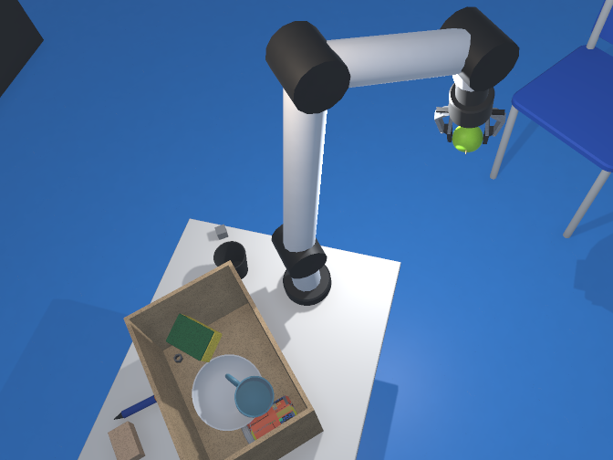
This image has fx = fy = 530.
Tell me the distance from the viewpoint to the surface at 362,191. [metres] Roughly is fine. 2.3m
Of the surface at 192,274 and the surface at 296,266, which has the smaller depth? the surface at 296,266
Tell me how far into the scene the cup @ 233,255 sits, measured from the camera. [metres] Roughly is fine. 1.4m
What is the distance between the camera and the box @ 126,442 in metres? Roughly is fine. 1.2m
How far is the cup @ 233,255 from the box @ 126,442 in metres? Roughly is fine. 0.5m
How far from the camera would you say the marker @ 136,407 is in metres? Roughly is fine. 1.2m
What's the z-distance of the surface at 174,146 from the camera in metres? Roughly is fine. 2.5m
What depth does the camera see the sponge @ 193,338 at in metres? Roughly is fine. 1.2m
